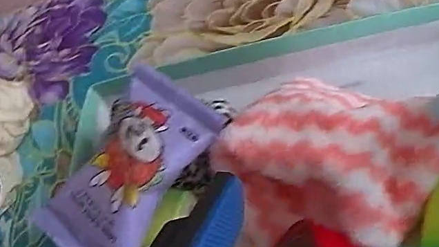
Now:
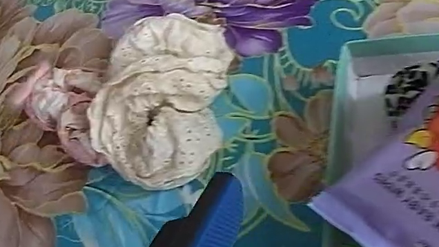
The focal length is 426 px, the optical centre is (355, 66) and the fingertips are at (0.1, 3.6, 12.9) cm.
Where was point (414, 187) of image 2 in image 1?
[90, 200]
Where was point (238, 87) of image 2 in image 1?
[37, 132]
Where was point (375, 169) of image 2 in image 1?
[71, 188]
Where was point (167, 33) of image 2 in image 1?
out of view
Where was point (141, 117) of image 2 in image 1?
out of view
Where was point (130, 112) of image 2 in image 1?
out of view
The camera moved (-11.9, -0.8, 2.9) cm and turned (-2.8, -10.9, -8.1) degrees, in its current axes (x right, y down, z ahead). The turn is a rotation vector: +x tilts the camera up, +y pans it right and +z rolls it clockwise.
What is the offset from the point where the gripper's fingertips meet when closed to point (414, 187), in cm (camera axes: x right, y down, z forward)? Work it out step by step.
Same point in image 1: (90, 200)
Lens distortion: too large to triangulate
Estimated depth ≈ 15.7 cm
Right of the camera ≈ 2.3 cm
Down from the camera ≈ 4.6 cm
Offset = (right, down, depth) − fingertips = (2.3, 4.6, 15.7) − (0.1, 3.6, 12.9) = (2.2, 1.0, 2.8) cm
Would closing now pinch that exact spot? no
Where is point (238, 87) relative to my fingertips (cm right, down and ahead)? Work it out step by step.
Same point in image 1: (37, 132)
Lens distortion: too large to triangulate
Estimated depth ≈ 27.1 cm
Right of the camera ≈ -7.6 cm
Down from the camera ≈ 1.3 cm
Offset = (right, down, depth) − fingertips = (-7.6, 1.3, 27.1) − (0.1, 3.6, 12.9) = (-7.7, -2.3, 14.2) cm
Would closing now pinch that exact spot? no
